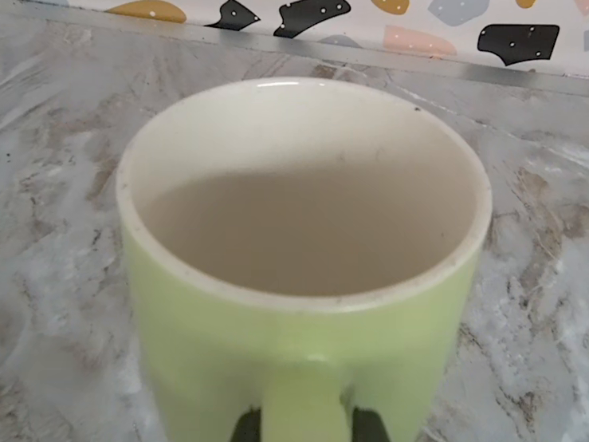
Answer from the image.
How far back from the lens is pixel (x=249, y=337)?
=> 3.7 inches
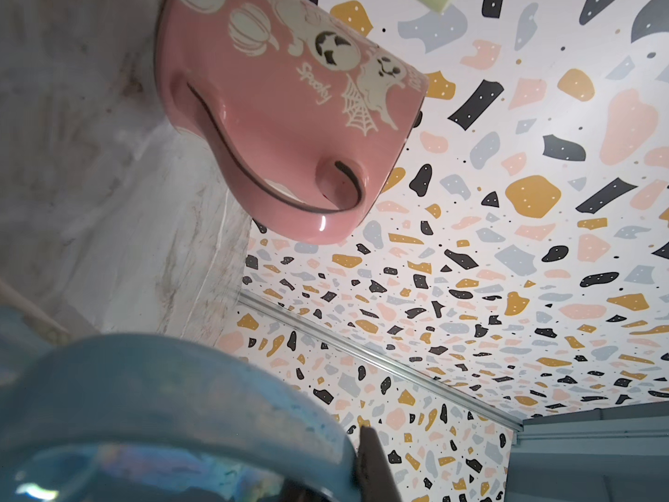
How far back from the lens is pixel (x=265, y=264)?
=> 28.3 inches
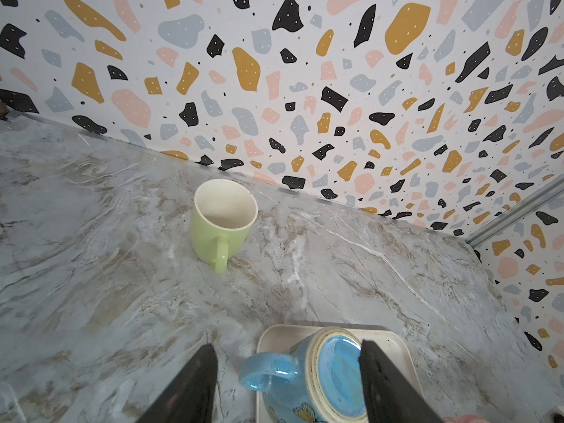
How far back from the lens is pixel (x=372, y=356)?
=> 3.1 inches
